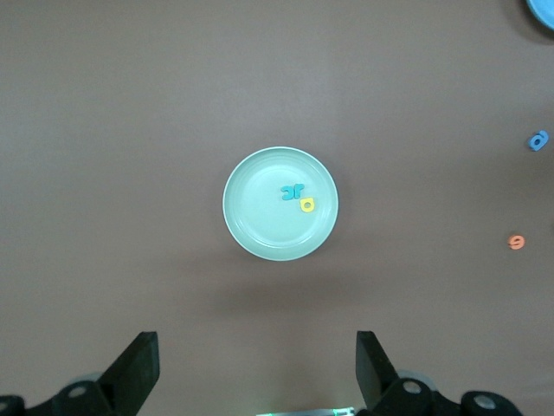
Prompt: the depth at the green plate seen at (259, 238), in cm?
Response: It's 60.3 cm away.

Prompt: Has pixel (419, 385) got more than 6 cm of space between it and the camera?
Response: yes

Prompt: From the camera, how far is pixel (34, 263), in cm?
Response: The camera is 61.4 cm from pixel (34, 263).

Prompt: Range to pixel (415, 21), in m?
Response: 0.558 m from the camera.

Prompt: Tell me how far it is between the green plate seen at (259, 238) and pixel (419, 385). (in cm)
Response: Best guess: 50.6 cm.

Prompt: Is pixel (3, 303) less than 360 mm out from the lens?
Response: no

